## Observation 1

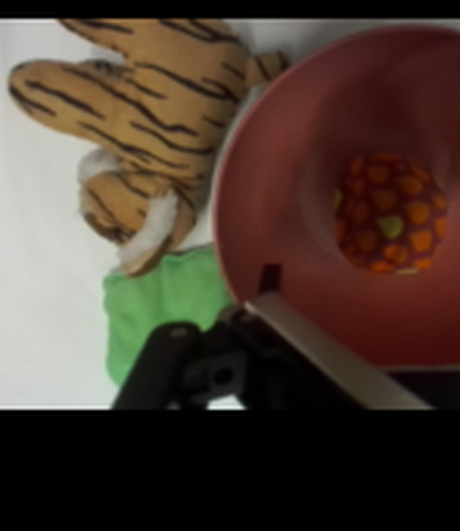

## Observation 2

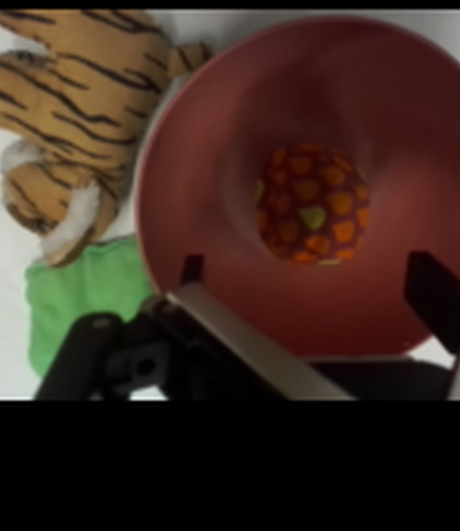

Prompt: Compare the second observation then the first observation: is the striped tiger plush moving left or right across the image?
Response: right

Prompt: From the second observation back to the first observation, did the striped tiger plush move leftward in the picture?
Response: no

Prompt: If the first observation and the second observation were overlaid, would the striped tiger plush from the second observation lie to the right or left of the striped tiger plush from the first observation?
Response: left

